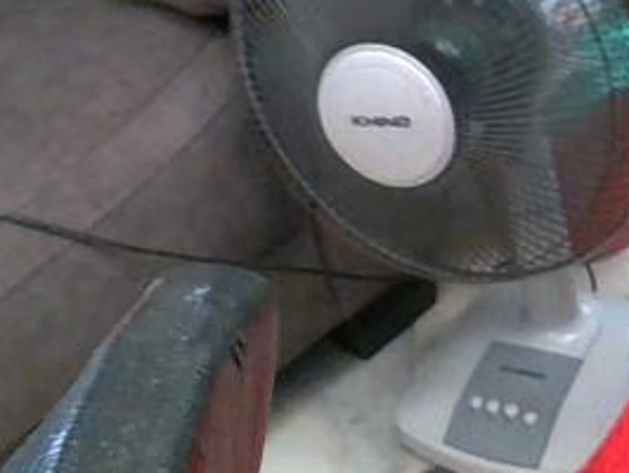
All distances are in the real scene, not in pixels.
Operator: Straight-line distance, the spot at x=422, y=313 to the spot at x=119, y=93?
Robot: Approx. 44.6 cm.
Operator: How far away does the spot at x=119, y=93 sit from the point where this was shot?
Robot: Approx. 76.7 cm.
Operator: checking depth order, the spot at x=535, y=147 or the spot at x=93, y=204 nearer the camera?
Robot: The spot at x=535, y=147.
